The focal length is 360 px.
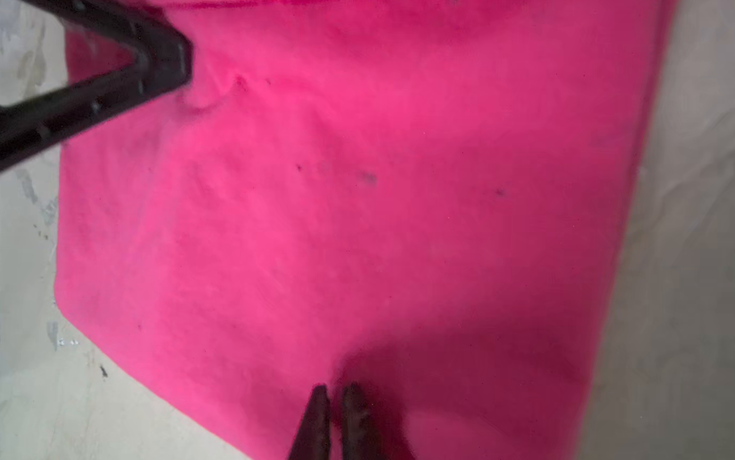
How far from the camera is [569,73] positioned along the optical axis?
73 mm

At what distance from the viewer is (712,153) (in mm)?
72

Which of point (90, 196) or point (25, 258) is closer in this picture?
point (90, 196)

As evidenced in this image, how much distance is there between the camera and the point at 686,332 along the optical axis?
76 millimetres

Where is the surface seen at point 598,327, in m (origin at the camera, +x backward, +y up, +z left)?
(-0.080, -0.019, -0.048)

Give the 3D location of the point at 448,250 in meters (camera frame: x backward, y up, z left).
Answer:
(-0.087, -0.004, -0.019)

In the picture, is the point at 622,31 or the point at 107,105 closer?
the point at 622,31

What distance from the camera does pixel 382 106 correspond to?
85 mm

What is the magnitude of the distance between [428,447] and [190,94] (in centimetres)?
12.1

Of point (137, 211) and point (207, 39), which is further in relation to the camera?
point (137, 211)

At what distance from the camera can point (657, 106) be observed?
0.074 metres

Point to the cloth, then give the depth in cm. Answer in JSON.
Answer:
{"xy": [383, 178], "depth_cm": 8.9}

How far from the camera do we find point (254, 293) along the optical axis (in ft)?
0.362

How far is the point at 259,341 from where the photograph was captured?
0.372 feet

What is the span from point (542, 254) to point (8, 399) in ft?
1.196

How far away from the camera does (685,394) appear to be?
0.077 meters

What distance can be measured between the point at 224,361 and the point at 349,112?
88mm

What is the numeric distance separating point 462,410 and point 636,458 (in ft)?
0.112
